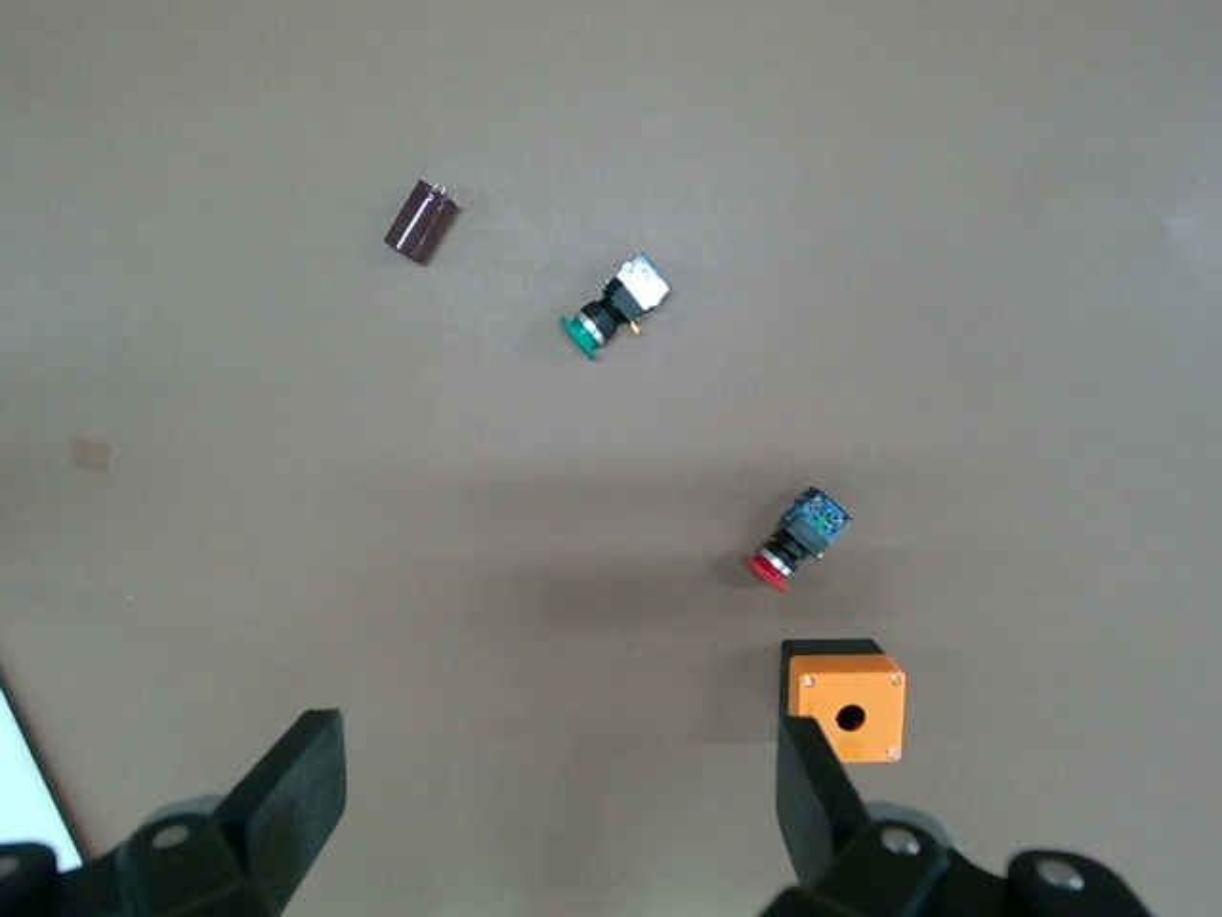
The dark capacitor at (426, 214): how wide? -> About 3.2 centimeters, judging by the image.
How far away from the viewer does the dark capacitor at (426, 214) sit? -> It's 51.7 centimeters away.
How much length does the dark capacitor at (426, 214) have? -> Looks like 5.3 centimeters.
